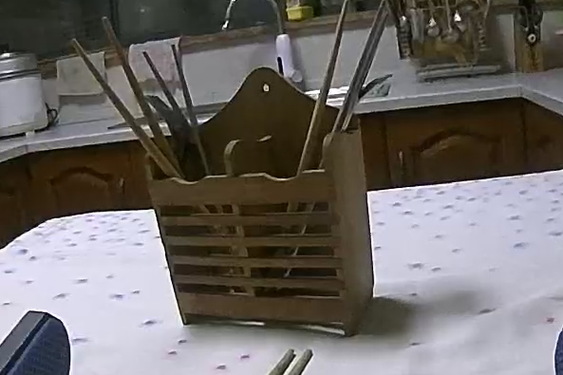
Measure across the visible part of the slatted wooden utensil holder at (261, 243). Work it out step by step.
Physical span ≈ 18.8 cm
Edge pixels: (248, 77), (269, 323)
Span in pixels = √((269 − 248)² + (323 − 77)²) = 247 px
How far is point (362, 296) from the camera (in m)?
0.414
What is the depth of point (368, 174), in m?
1.499
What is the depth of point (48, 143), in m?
1.617
